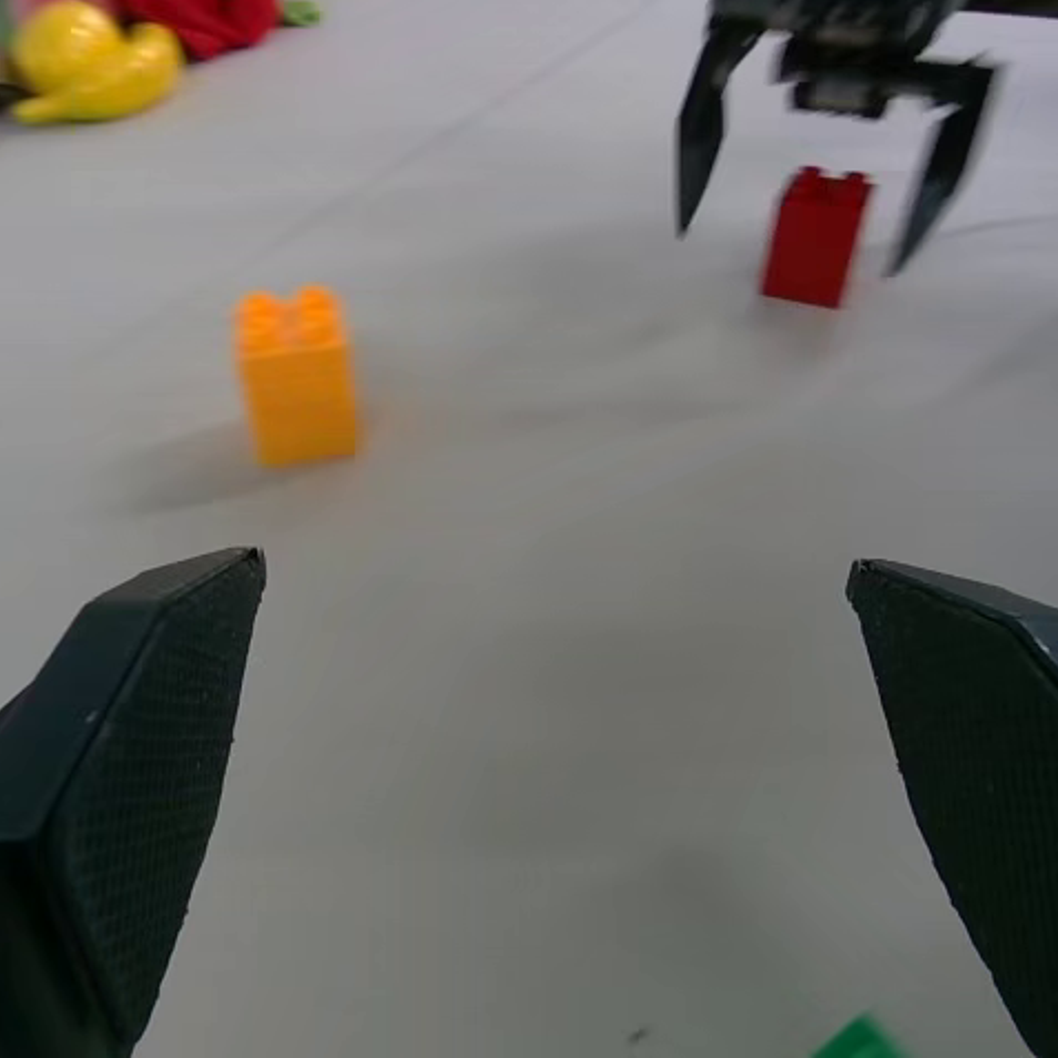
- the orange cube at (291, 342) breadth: 31 mm
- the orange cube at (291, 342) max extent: 47 mm
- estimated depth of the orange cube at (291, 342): 247 mm
